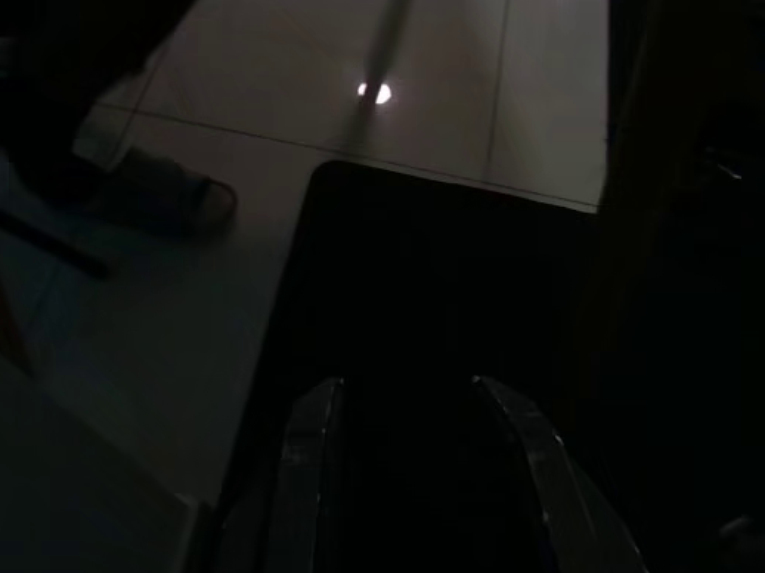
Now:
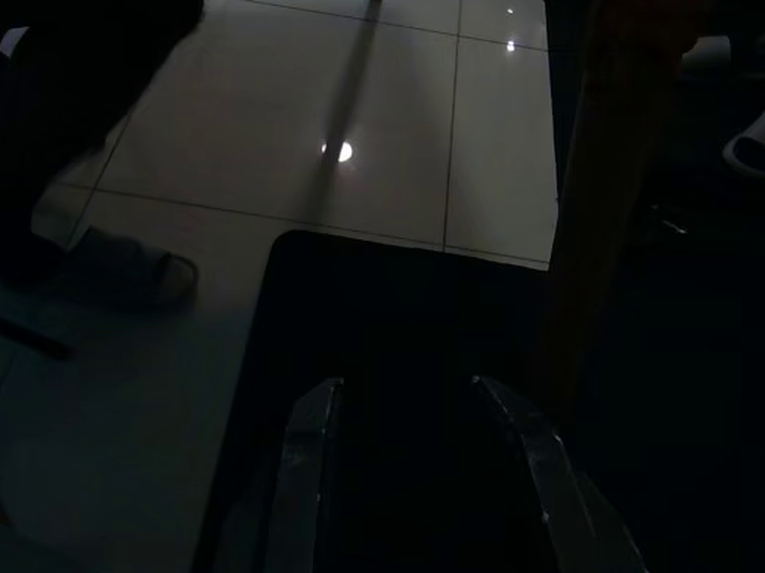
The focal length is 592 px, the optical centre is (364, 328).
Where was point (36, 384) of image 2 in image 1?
[77, 301]
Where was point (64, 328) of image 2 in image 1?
[104, 248]
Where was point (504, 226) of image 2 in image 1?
[549, 165]
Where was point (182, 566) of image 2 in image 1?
[214, 480]
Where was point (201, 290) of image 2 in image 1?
[239, 216]
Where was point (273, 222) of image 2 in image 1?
[313, 151]
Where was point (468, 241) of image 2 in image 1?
[511, 179]
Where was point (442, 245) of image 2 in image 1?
[483, 182]
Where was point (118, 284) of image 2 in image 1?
[158, 206]
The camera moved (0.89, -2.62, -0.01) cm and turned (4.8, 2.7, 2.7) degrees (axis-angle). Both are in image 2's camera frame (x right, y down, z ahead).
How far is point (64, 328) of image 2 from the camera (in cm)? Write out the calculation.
Same point in image 1: (104, 248)
Lens distortion: small
With the camera's turn undone = (104, 248) rotated by (-4.8, -2.7, -2.7) degrees = (70, 310)
Shift in y = 310 - 328 = -18 px
Pixels from centre = 310 - 328 = -18 px
Depth = (focal length * move down - pixels from centre * move ahead) / shift = (592 * (-2.62) - (-18) * (-0.01)) / (-18) = (-1551.04 - 0.18) / (-18) = -1551.22 / (-18) = 86.2 cm
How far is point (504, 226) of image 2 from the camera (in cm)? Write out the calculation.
Same point in image 1: (549, 165)
Lens distortion: small
With the camera's turn undone = (549, 165) rotated by (-4.8, -2.7, -2.7) degrees = (509, 211)
Shift in y = 211 - 226 = -15 px
Pixels from centre = 211 - 328 = -117 px
Depth = (focal length * move down - pixels from centre * move ahead) / shift = (592 * (-2.62) - (-117) * (-0.01)) / (-15) = (-1551.04 - 1.17) / (-15) = -1552.21 / (-15) = 103.5 cm
